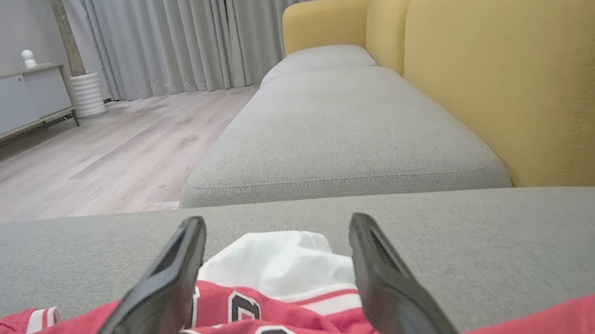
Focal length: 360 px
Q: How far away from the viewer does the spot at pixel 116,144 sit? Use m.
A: about 2.16 m
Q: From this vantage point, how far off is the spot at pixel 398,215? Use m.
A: about 0.37 m
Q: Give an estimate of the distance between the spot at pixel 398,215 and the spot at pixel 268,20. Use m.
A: about 3.40 m
